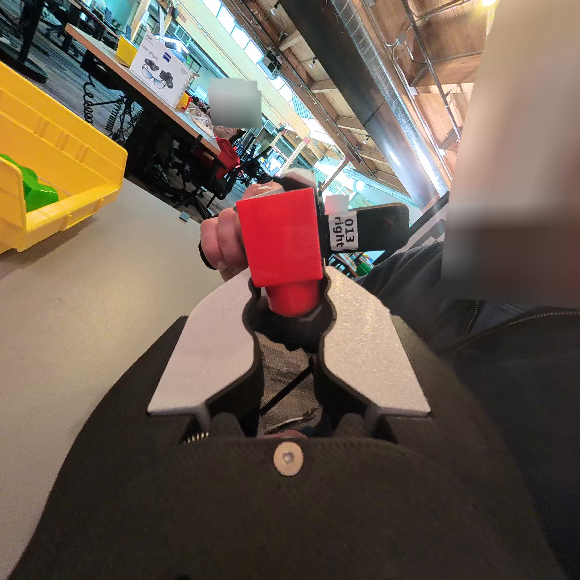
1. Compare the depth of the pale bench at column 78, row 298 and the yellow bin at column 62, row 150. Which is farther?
The yellow bin
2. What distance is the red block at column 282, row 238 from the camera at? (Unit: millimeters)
103mm
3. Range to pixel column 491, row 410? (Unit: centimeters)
22.4cm
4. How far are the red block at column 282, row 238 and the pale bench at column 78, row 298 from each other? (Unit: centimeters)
26.3cm
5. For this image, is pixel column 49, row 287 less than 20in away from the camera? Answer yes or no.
Yes
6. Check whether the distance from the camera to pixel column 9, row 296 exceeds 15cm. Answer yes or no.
Yes
